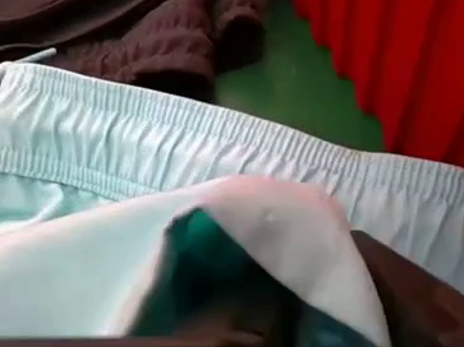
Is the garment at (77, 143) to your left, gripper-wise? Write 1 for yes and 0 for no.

1

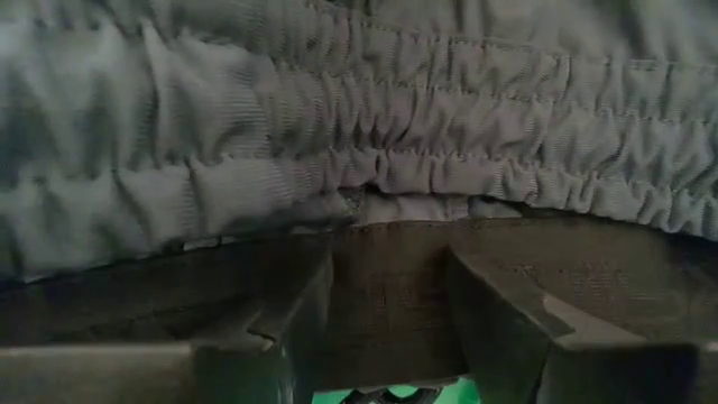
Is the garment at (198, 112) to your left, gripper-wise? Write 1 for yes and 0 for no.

1

